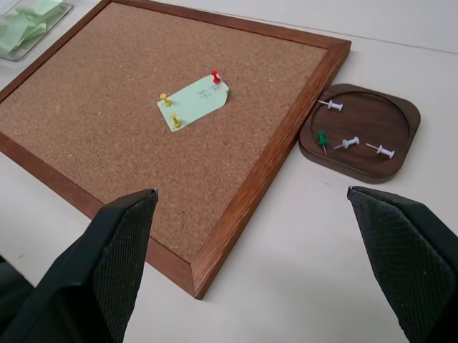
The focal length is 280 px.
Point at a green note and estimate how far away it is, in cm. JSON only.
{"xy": [193, 103], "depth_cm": 29.8}
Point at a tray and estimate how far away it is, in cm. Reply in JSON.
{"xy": [361, 132], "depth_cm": 24.6}
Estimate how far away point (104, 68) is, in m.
0.36
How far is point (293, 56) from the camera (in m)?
0.30
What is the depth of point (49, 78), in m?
0.38
